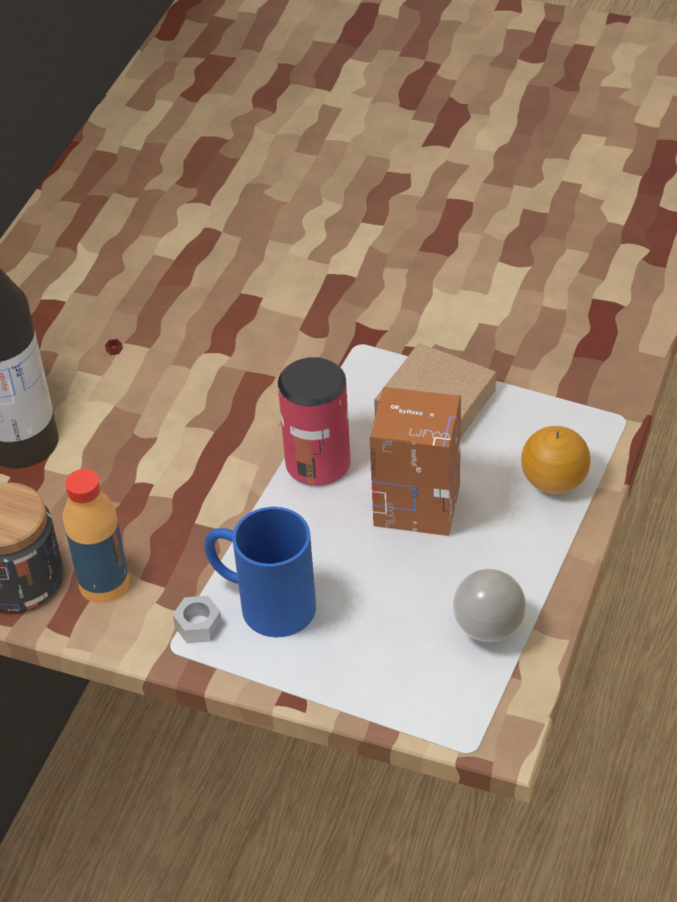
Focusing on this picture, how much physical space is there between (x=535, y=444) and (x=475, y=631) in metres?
0.219

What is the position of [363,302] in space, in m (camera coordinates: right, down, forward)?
(0.028, -0.163, 1.969)

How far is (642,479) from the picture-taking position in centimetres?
287.4

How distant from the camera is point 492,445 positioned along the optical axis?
181.4 cm

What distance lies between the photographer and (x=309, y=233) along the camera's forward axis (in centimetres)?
205.2

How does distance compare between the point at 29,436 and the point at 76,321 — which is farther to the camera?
the point at 76,321

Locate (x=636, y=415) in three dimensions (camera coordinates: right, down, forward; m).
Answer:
(0.306, -0.037, 1.836)

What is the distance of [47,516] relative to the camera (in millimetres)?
1666

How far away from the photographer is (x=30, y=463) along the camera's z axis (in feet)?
5.971

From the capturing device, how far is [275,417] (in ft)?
6.088

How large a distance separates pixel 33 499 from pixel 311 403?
275mm

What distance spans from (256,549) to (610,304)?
0.534 m

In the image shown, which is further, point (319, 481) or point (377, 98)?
point (377, 98)

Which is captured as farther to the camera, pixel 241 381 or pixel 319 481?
pixel 241 381

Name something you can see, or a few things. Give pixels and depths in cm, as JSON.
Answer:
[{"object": "can", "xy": [315, 420], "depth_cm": 171.3}, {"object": "ball", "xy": [489, 605], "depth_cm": 160.0}]

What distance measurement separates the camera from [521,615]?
161.7 centimetres

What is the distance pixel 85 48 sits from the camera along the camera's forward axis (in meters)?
2.169

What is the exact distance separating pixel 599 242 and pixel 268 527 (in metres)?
0.601
